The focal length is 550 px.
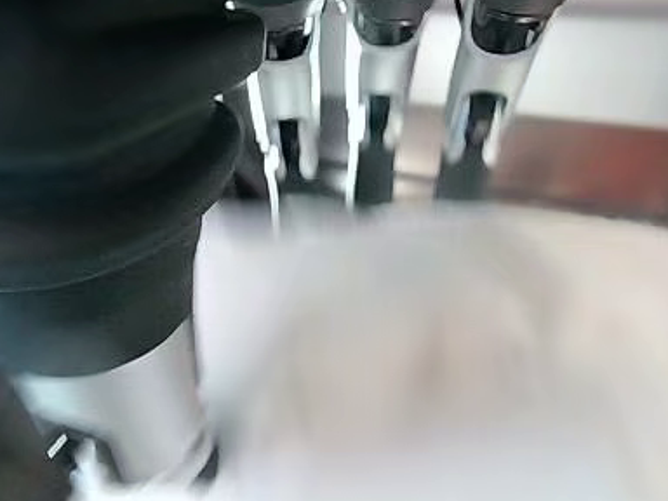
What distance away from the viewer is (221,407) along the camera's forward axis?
141 mm

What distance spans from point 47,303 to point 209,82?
0.035 meters

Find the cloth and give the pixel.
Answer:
(547, 440)

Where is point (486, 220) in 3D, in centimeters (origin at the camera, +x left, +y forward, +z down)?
(-4.7, 17.4, -0.9)

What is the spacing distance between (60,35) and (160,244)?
1.03 inches

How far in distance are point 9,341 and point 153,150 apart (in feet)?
0.109

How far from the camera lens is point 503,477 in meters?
0.150

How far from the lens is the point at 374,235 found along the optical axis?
0.175 metres

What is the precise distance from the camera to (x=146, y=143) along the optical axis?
0.061 m

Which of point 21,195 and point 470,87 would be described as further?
point 470,87

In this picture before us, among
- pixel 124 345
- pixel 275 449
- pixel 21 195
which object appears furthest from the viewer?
pixel 275 449

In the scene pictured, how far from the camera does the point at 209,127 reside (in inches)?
2.76

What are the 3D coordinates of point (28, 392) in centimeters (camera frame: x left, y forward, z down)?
(4.8, 8.1, 2.2)

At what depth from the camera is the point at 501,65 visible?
15.2 centimetres

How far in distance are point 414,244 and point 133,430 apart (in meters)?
0.102

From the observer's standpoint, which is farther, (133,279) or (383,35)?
(383,35)

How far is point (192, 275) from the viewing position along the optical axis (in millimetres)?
85

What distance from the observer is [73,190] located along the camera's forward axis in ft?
0.184
